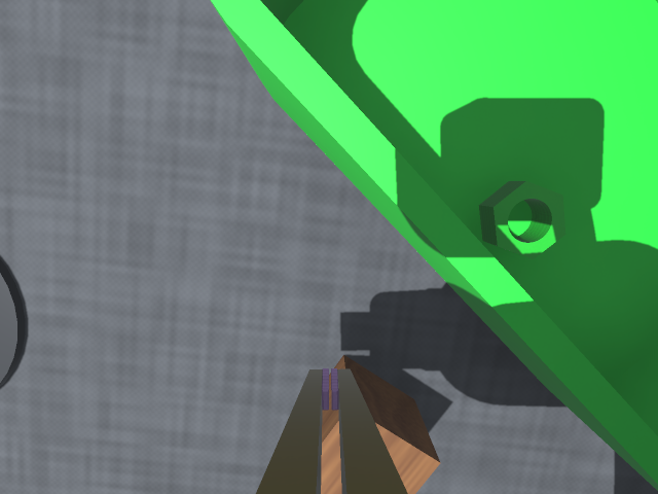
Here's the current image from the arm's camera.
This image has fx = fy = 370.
Could you tell me how far apart the bin at column 485, row 133 and the cube at column 393, row 428 really are? ~116 mm
Length of the straight line joining the nut at column 539, row 226 and the spot at pixel column 637, row 239? ~46 mm
What depth would a depth sensor at the camera report for the spot at pixel column 507, row 461? ~173 mm
If I'm looking through this camera, how far away is the cube at column 393, row 428? ~131 mm
how far away is the nut at column 539, row 226 from the camera in this shot ~145 mm
Which is farther out, the spot at pixel column 83, row 447 or the bin at column 485, row 133? The spot at pixel column 83, row 447
